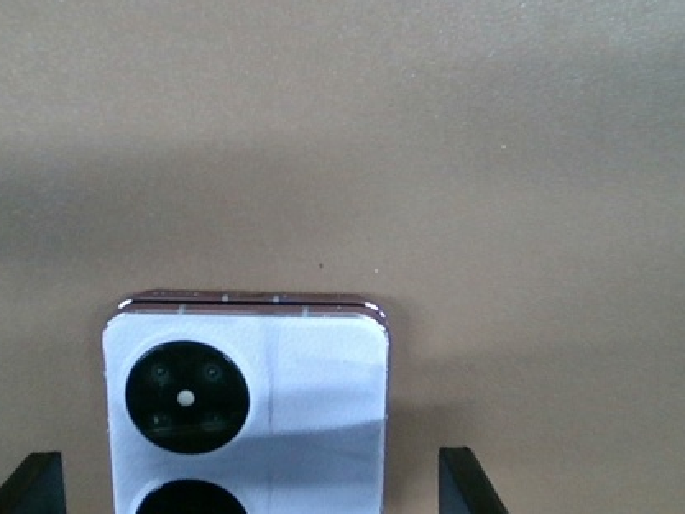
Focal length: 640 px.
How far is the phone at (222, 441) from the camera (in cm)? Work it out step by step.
Physical size ≈ 7.0 cm
Endpoints: (110, 439), (382, 445)
Size in pixels = sqrt((382 - 110)^2 + (445 - 439)^2) = 272 px
Depth = focal length * physical size / size in pixels = 640 * 7.0 / 272 = 16.5 cm
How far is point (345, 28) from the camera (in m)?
0.155
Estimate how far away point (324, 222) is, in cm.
16.6
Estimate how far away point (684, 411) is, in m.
0.174
